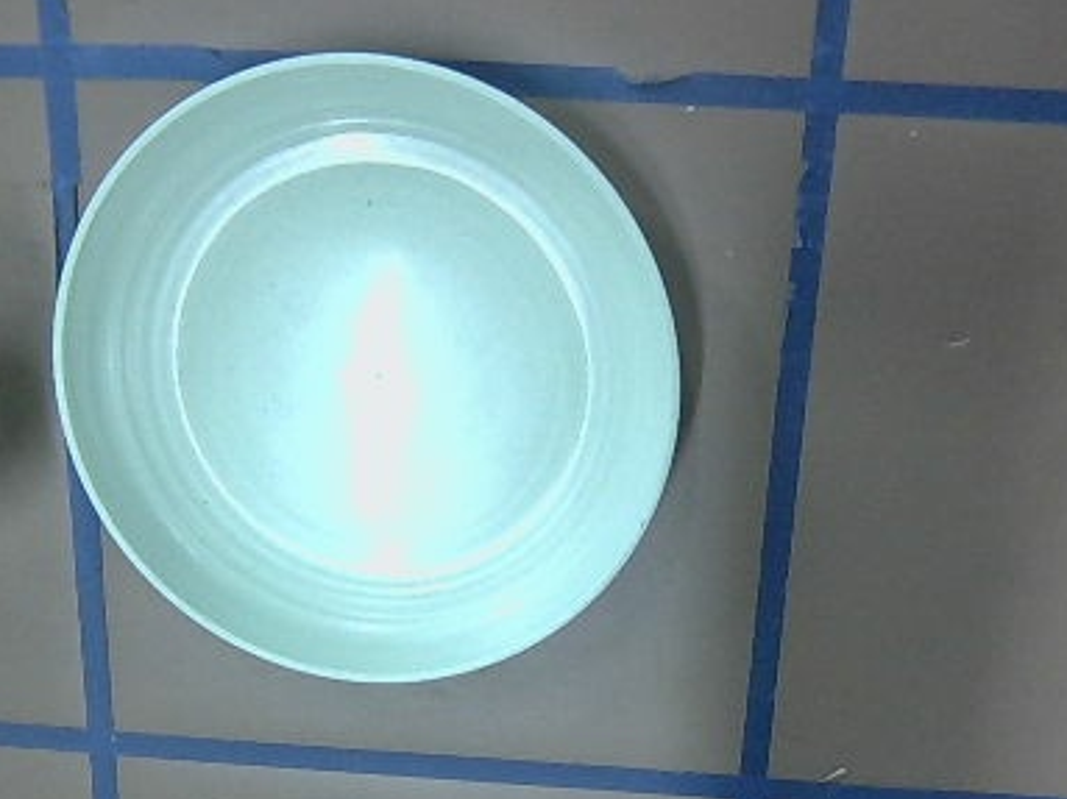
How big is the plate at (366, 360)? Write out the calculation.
Physical span ≈ 20.0 cm
Edge pixels: (366, 54), (366, 680)
Apparent span = 680 − 54 = 626 px
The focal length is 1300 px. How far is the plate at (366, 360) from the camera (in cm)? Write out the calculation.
Depth = focal length × physical span / apparent span = 1300 × 20.0 / 626 = 41.5 cm
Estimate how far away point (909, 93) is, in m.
0.397
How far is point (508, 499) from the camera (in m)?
0.439
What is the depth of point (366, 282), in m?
0.419
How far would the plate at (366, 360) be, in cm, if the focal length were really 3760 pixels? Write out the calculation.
Depth = focal length × physical span / apparent span = 3760 × 20.0 / 626 = 120.1 cm
